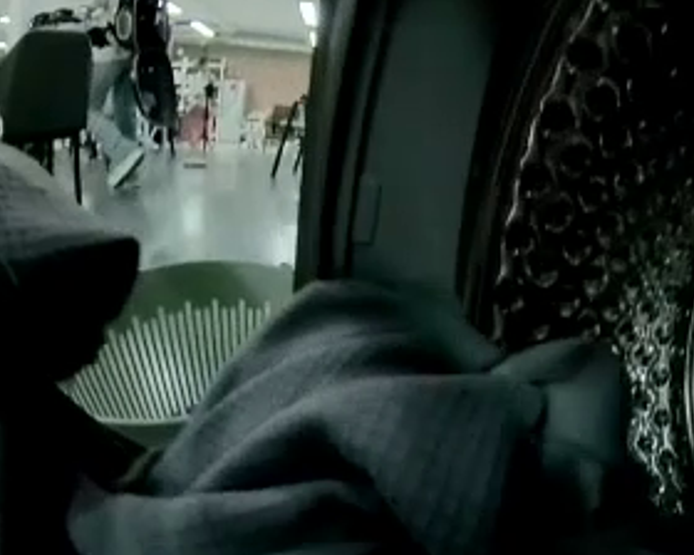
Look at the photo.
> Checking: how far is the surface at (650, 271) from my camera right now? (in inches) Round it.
It's roughly 12 in from the lens.
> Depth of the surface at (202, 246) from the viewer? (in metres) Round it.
Its depth is about 1.59 m.
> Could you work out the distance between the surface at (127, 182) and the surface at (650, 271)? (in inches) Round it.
Best guess: 125 in.
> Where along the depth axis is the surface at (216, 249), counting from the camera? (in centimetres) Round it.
That's 157 cm.
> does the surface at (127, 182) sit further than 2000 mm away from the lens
Yes
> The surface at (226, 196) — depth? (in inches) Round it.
About 98 in from the camera.
